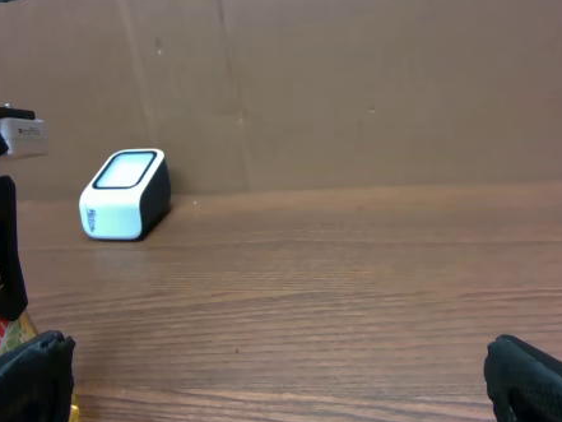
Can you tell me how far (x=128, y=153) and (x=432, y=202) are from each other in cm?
43.8

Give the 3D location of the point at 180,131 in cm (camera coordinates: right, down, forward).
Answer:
(-15.4, -12.1, 63.5)

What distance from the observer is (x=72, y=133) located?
2.182ft

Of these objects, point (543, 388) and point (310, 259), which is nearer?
point (543, 388)

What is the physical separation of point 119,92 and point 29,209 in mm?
256

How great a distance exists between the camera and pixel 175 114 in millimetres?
624

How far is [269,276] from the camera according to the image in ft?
1.465

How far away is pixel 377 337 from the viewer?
13.70 inches

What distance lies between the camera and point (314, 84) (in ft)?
1.891

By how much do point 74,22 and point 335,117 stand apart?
397 mm

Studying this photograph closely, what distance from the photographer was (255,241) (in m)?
0.516

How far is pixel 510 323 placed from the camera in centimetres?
34.4

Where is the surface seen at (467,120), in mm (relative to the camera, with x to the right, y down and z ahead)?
(260, -126, 567)

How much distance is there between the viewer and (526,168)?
22.98 inches

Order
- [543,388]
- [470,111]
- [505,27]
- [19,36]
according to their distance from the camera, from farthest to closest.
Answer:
[19,36] > [470,111] > [505,27] > [543,388]

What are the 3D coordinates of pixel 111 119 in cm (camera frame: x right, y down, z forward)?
(-26.3, -14.3, 64.3)

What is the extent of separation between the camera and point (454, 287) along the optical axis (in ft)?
1.296

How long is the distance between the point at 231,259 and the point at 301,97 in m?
0.256

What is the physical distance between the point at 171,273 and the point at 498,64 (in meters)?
0.491

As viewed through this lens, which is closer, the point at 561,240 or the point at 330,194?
the point at 561,240

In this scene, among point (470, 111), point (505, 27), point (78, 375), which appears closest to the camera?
point (78, 375)

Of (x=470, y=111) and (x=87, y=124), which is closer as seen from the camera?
(x=470, y=111)

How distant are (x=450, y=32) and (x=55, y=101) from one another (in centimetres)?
58.7
